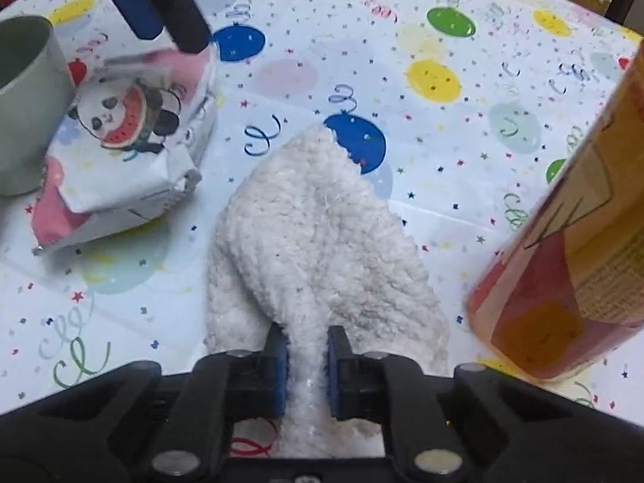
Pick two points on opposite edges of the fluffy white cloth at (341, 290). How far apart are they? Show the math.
True size ≈ 8.2 cm
Edges: (206, 328), (424, 268)
Apparent size = √((424 − 206)² + (328 − 268)²) = 226 px
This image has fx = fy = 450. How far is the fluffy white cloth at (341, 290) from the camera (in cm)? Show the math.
Distance = focal length × true size ÷ apparent size = 450 × 8.2 ÷ 226 = 16.3 cm
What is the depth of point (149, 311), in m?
0.185
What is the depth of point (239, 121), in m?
0.250
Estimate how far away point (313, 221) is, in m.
0.157
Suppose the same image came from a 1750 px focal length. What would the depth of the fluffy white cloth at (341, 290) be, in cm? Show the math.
Distance = focal length × true size ÷ apparent size = 1750 × 8.2 ÷ 226 = 63.5 cm
